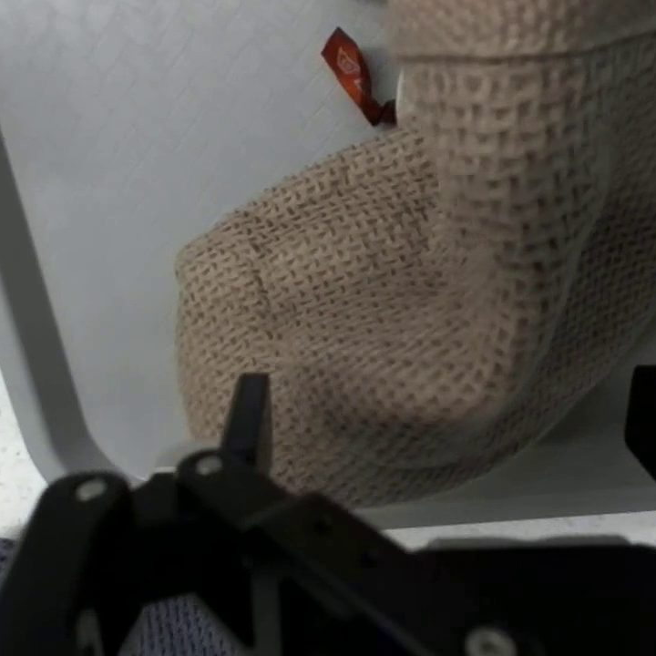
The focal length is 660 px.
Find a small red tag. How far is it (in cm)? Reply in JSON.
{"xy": [352, 74], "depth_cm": 21.3}
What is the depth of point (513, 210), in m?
0.13
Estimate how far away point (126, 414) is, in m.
0.28
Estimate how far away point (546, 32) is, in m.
0.12
